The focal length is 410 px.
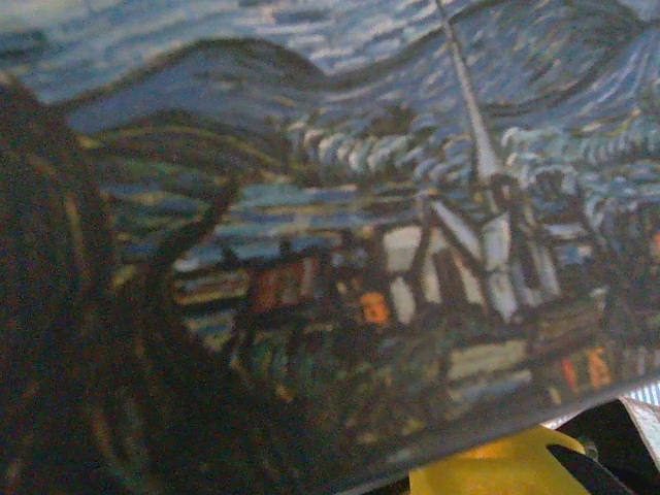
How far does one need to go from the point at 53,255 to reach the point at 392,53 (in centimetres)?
6.4

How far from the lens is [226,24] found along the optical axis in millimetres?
68

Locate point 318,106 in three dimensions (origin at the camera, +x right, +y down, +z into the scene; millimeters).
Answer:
(-1, -24, 68)

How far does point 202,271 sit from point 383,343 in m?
0.029

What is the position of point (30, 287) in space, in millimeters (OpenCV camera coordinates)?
(-41, 5, 56)

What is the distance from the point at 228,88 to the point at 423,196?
0.121 feet

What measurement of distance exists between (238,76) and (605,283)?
72mm

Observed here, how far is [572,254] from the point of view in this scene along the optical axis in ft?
0.229

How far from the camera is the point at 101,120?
0.063m

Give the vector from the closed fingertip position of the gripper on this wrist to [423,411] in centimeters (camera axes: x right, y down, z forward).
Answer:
(1.4, -1.1, -3.3)

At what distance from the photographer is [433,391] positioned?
0.200 ft

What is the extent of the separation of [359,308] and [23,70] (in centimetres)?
6.5

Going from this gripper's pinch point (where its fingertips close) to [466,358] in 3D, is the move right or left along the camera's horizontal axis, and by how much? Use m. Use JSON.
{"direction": "right", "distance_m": 0.021}

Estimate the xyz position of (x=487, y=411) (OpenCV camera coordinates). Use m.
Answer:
(0.025, 0.025, 0.062)

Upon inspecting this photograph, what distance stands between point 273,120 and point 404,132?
0.073 feet

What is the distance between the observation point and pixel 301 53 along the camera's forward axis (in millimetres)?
69

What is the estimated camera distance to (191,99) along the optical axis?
65 millimetres

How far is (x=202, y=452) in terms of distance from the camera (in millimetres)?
54

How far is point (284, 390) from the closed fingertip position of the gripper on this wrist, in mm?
39

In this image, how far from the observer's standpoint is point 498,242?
68 mm

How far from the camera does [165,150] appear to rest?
6.3cm
